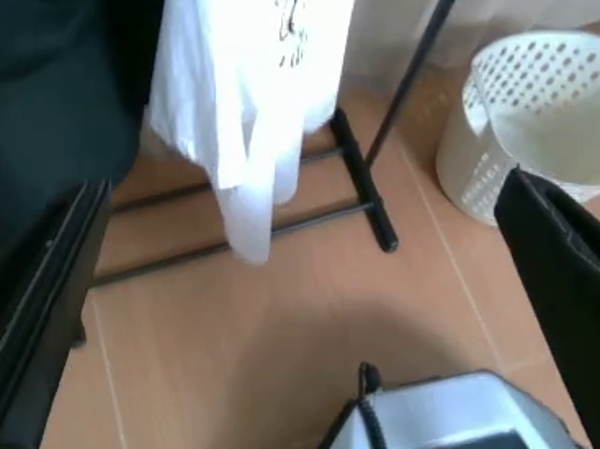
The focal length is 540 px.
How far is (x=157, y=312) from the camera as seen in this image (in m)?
1.175

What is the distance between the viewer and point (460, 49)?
1478 millimetres

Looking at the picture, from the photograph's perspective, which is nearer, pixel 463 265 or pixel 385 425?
pixel 385 425

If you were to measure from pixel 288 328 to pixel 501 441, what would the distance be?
0.470 metres

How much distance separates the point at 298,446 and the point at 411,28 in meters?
0.974

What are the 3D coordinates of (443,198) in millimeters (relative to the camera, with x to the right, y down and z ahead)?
(360, -67, 1364)

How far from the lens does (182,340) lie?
1157 mm

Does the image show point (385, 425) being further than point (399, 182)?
No

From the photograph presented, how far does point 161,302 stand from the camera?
3.885 ft

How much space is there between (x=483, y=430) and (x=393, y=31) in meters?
0.877

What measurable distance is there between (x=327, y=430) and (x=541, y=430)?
40.5 centimetres

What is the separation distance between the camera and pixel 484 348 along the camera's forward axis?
4.034ft

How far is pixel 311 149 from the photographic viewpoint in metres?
1.361

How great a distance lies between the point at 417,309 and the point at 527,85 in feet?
2.000

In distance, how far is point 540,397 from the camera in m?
1.206

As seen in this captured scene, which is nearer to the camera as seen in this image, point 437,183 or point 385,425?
point 385,425

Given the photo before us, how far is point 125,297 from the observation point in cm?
118.0

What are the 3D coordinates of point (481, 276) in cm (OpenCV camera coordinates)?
(42.8, 12.4, 129.3)

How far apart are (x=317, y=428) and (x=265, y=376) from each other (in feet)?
0.499

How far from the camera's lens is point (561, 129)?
135.7cm

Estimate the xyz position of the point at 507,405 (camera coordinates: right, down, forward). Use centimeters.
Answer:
(36.0, 31.6, 95.1)
